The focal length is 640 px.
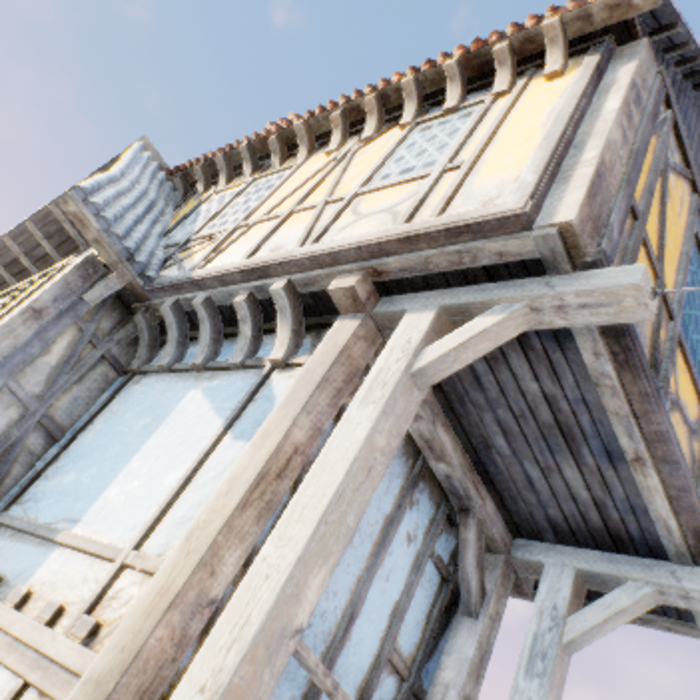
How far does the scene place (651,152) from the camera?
5.23m

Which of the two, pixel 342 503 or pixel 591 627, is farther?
pixel 591 627

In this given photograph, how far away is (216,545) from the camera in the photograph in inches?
138

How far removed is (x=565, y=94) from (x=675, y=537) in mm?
3424

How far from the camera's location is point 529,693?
5103mm

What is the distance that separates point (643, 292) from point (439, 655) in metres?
3.70

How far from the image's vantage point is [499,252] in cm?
405

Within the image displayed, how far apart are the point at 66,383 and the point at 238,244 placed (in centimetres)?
213

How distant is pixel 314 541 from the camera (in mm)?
3228

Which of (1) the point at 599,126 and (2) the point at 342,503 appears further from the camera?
(1) the point at 599,126

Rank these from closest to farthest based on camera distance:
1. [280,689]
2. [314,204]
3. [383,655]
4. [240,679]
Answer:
[240,679]
[280,689]
[383,655]
[314,204]

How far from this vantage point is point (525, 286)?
160 inches

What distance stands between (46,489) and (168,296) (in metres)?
2.06

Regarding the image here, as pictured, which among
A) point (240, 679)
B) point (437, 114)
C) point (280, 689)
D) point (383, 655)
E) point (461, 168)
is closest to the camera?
point (240, 679)

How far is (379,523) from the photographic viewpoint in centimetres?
528

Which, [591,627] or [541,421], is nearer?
[541,421]

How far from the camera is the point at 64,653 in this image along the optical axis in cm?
357

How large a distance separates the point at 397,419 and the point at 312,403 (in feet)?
2.01

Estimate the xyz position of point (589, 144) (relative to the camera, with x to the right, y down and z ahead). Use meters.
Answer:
(1.63, -1.43, 4.43)

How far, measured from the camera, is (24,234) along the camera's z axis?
9157 millimetres

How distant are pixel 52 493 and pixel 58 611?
148cm

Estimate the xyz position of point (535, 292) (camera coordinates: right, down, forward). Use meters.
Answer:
(1.10, -0.37, 3.96)

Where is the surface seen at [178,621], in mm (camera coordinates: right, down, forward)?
(-871, 1332, 3307)
